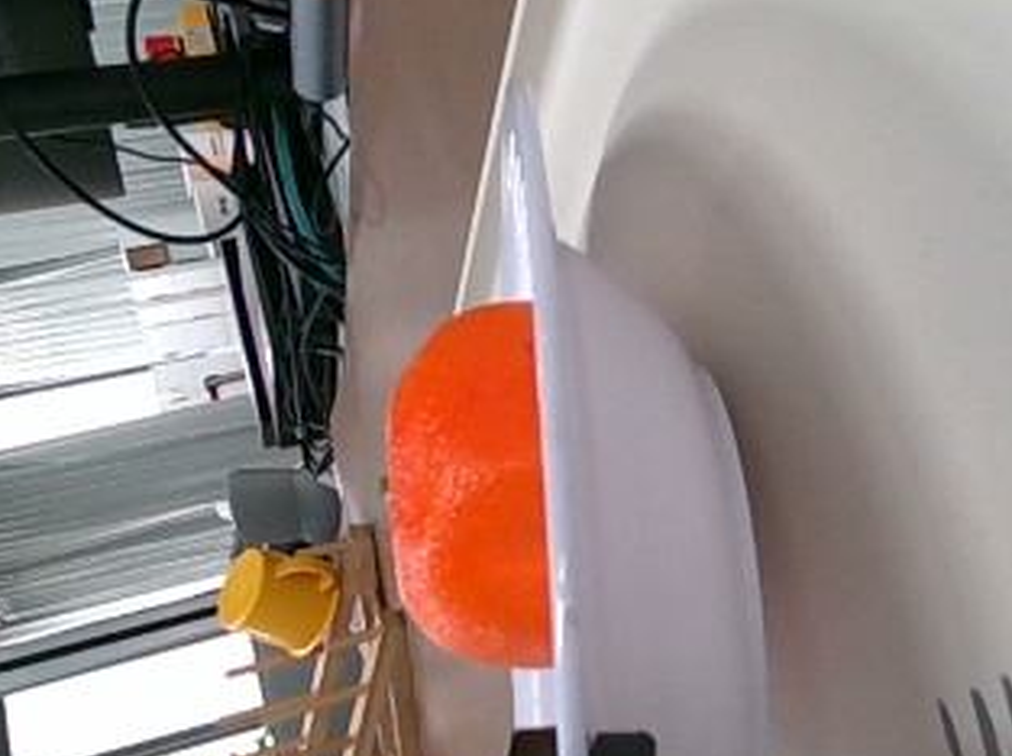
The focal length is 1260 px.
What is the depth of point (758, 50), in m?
0.213
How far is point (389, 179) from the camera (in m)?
0.605
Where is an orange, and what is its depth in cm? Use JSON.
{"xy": [473, 483], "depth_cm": 21.5}
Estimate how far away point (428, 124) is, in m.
0.500
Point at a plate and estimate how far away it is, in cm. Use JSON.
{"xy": [661, 502], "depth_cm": 17.9}
